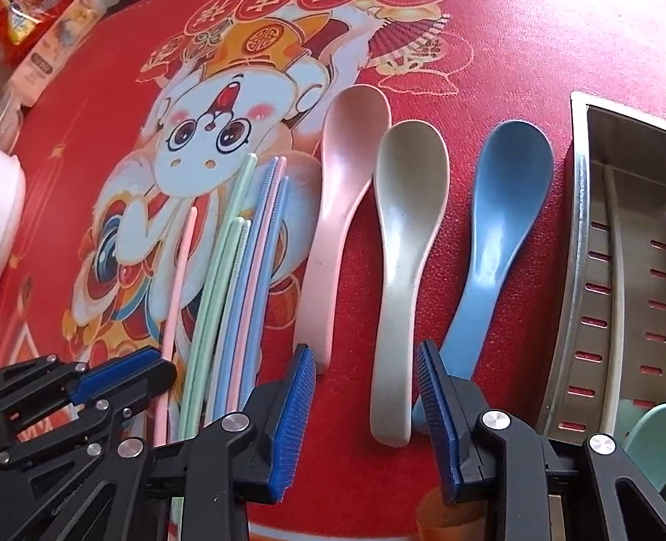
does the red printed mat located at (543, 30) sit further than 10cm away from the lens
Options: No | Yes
Yes
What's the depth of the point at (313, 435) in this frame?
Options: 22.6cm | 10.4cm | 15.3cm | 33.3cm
15.3cm
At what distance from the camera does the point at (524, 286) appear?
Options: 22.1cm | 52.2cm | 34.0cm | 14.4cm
14.4cm
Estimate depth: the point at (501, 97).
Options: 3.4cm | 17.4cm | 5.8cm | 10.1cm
17.4cm
